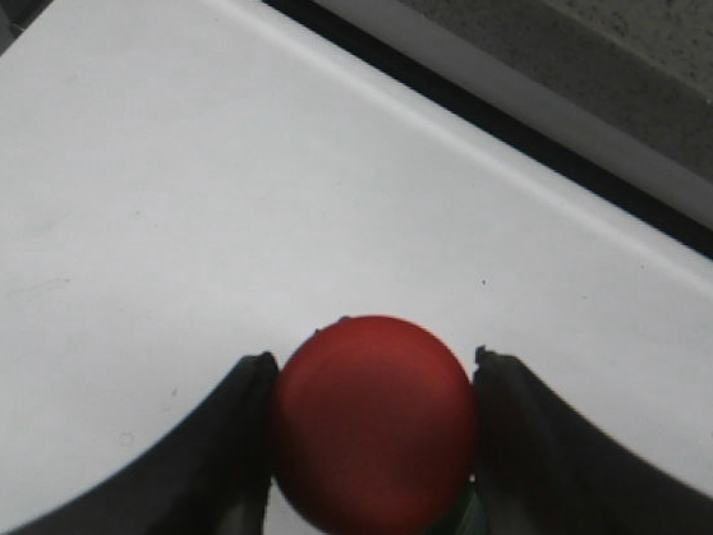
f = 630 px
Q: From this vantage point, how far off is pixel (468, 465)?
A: 10.4 centimetres.
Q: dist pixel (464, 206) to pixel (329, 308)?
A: 8.7 centimetres.
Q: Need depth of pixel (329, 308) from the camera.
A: 29.1 centimetres.
